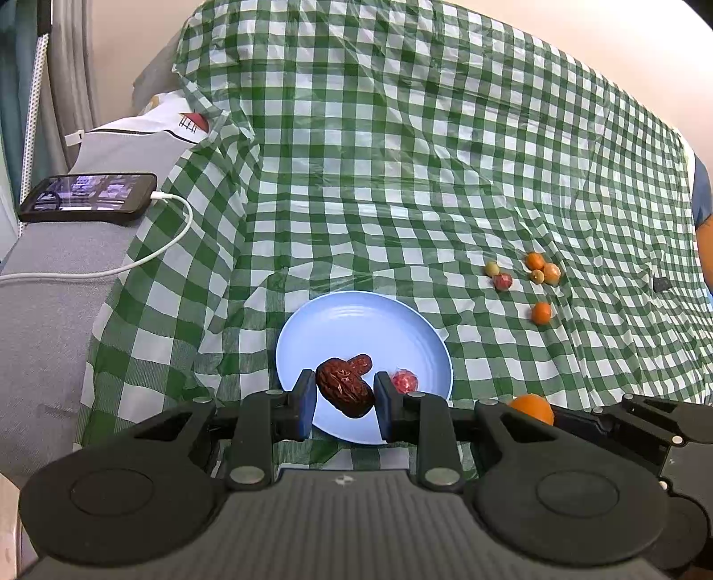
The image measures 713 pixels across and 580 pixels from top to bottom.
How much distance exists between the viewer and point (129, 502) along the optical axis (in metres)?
0.043

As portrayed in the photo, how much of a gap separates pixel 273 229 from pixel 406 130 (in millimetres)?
345

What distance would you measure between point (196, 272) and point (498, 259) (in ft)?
1.657

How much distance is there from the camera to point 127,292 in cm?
24.1

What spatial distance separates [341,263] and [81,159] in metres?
0.416

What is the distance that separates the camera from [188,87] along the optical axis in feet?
1.489

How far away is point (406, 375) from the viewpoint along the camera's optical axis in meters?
0.349

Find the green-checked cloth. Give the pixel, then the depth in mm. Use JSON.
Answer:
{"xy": [401, 156], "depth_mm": 632}

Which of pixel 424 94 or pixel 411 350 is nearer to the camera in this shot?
pixel 411 350

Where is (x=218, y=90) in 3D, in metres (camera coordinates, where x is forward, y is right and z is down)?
(0.523, -0.251, -0.404)

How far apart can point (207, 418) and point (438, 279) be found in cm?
46.3

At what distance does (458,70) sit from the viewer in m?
0.556

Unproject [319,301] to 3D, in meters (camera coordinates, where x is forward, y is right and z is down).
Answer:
(0.407, -0.033, 0.005)

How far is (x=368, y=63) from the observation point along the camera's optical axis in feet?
1.775

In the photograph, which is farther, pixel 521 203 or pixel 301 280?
pixel 521 203

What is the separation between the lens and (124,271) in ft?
0.732

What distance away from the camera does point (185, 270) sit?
0.323 metres

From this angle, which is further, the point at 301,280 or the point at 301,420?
the point at 301,280
